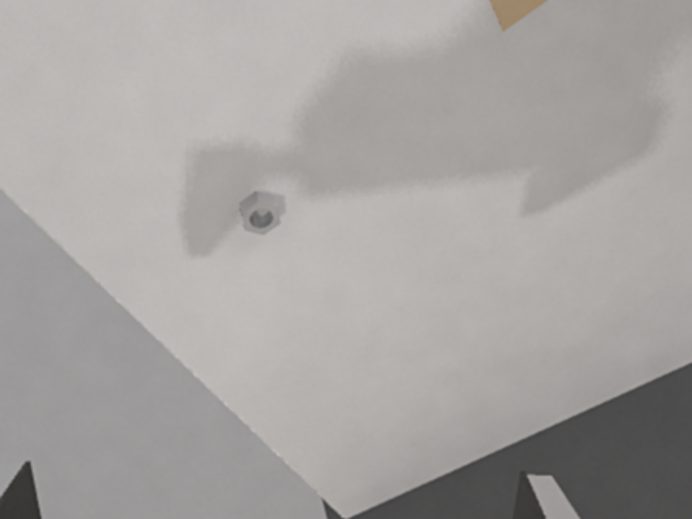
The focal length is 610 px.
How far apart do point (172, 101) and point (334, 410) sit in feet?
0.594

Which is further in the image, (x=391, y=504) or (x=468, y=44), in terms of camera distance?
(x=391, y=504)

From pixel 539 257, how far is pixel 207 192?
0.150 m

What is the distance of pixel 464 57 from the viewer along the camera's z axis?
201 millimetres

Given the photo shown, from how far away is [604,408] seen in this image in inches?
14.62

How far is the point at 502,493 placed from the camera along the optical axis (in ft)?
1.184

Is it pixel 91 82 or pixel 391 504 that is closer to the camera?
pixel 91 82

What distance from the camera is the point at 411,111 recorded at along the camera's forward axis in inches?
8.21

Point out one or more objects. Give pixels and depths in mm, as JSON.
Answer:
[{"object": "nut", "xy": [260, 221], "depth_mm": 217}]

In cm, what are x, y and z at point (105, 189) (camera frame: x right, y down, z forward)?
(-7.8, -2.3, 19.5)

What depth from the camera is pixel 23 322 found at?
1050mm

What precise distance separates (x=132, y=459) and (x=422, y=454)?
1200 mm

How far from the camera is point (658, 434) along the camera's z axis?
35.1cm

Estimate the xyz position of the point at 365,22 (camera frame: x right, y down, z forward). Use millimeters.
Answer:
(6, -71, 184)

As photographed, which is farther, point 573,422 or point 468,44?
point 573,422

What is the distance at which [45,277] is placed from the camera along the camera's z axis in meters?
1.003

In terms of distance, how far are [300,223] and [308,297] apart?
0.039 m

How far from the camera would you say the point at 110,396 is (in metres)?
1.227
